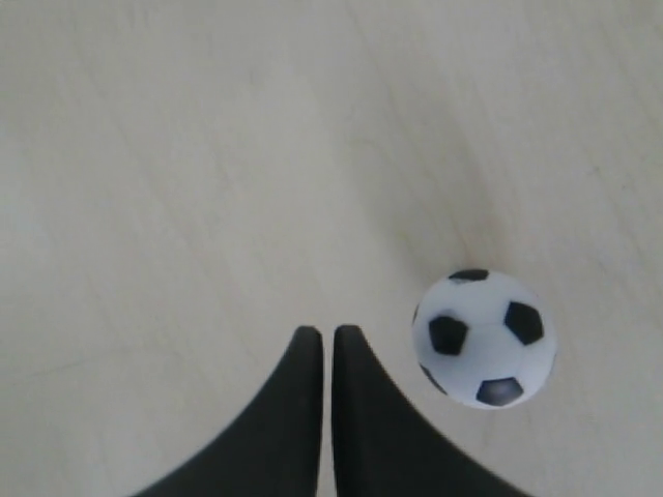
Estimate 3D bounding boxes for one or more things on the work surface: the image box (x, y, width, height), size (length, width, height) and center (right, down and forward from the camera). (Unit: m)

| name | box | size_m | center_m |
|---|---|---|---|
| black and white soccer ball | [413, 269, 144, 140] | [0.031, 0.030, 0.034] | [0.038, 0.019, 0.130] |

